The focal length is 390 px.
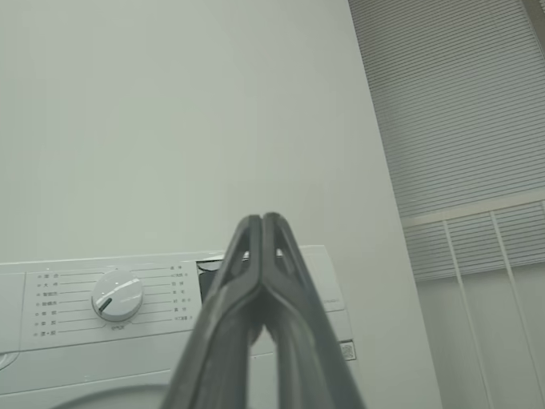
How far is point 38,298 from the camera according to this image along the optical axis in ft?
1.395

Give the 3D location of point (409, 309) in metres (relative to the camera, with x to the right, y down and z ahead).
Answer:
(0.446, 0.342, 1.284)

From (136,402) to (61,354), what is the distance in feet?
0.316

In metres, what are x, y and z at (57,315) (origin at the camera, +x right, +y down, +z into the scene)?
(-0.234, 0.121, 0.424)

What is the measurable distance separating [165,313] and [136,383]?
8.1cm

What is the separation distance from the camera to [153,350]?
445mm

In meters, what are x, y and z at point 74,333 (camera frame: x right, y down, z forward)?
(-0.215, 0.140, 0.423)

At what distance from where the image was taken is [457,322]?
1653 millimetres

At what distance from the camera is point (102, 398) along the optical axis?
0.419 meters

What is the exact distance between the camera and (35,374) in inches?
15.57

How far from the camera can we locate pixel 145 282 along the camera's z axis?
1.574ft

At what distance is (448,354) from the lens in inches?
64.98

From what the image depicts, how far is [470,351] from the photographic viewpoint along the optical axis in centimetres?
163.1

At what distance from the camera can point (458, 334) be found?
164.7cm
